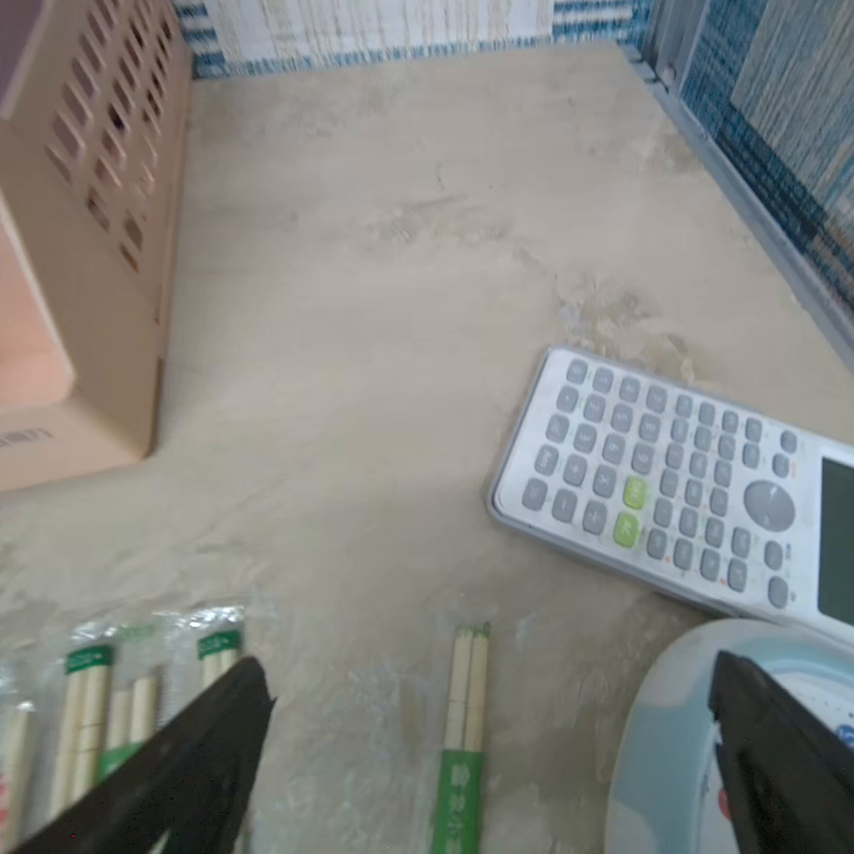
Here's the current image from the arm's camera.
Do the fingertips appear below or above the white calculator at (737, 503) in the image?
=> Below
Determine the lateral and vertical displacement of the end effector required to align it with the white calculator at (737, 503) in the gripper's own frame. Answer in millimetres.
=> Right by 92 millimetres / down by 20 millimetres
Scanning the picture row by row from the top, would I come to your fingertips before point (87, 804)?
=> Yes
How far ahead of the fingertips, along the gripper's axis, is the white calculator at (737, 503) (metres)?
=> 0.09 metres
